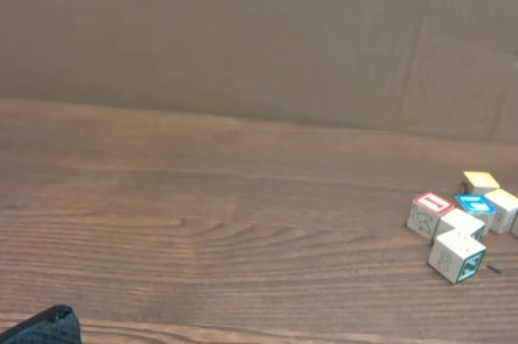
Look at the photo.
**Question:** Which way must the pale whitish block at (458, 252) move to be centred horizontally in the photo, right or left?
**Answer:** left

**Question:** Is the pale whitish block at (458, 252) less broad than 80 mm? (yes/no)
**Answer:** yes

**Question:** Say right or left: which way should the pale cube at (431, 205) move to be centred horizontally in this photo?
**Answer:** left

